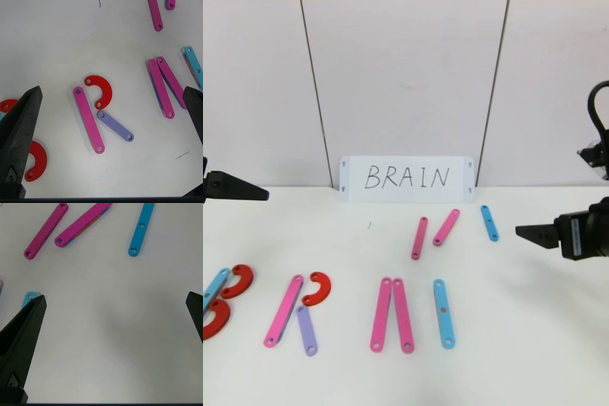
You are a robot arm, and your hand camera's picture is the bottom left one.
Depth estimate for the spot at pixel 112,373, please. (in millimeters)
259 mm
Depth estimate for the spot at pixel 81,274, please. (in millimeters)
306 mm
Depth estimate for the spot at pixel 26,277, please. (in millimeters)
315 mm
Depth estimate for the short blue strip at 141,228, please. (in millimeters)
311 mm
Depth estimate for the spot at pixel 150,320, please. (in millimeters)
275 mm
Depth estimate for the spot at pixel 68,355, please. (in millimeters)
272 mm
